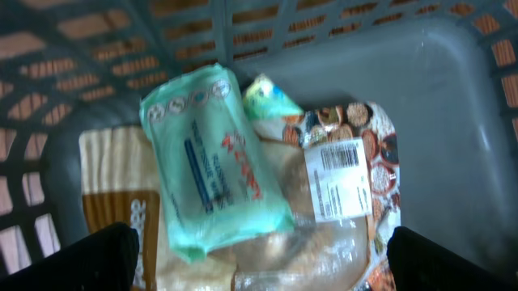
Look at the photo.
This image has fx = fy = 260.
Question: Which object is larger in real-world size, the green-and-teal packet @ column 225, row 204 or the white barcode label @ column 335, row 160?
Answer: The green-and-teal packet.

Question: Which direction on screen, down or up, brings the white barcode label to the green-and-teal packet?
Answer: Down.

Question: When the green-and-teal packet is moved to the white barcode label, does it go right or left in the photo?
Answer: Right.

